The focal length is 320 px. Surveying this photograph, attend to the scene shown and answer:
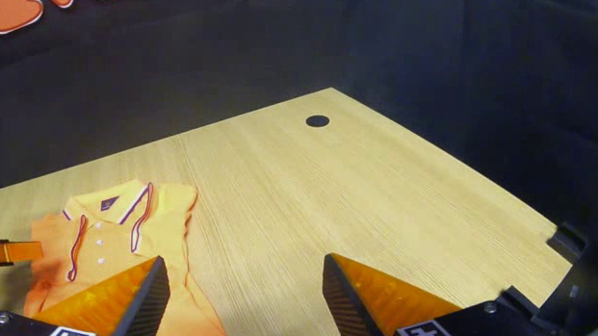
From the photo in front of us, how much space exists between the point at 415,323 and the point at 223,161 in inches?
20.32

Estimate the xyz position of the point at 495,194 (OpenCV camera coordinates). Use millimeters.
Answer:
(325, 59, 433)

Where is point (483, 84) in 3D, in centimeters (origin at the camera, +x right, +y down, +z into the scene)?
(67.7, -30.2, 92.7)

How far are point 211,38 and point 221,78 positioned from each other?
0.107 meters

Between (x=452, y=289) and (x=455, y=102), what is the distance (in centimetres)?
93.6

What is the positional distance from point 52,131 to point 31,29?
0.254 m

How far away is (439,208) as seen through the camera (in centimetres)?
43.0

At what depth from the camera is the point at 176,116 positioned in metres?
0.626

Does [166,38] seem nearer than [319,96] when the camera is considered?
Yes

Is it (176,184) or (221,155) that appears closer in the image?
(176,184)

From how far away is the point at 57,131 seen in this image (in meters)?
0.497

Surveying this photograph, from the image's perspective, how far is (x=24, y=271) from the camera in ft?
1.028

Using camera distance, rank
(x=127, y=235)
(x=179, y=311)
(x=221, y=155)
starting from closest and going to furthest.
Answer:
(x=179, y=311) < (x=127, y=235) < (x=221, y=155)

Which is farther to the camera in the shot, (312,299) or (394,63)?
(394,63)

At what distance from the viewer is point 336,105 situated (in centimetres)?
72.8

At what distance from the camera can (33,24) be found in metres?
0.333

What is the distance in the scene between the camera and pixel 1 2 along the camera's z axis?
265 millimetres

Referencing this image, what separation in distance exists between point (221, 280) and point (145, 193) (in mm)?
232

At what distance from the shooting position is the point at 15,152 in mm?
464

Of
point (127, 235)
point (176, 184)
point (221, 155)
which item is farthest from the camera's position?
point (221, 155)

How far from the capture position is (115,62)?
47.6cm

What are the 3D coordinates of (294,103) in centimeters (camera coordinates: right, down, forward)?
(-0.9, -18.0, 75.2)

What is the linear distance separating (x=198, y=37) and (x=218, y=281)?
19.52 inches
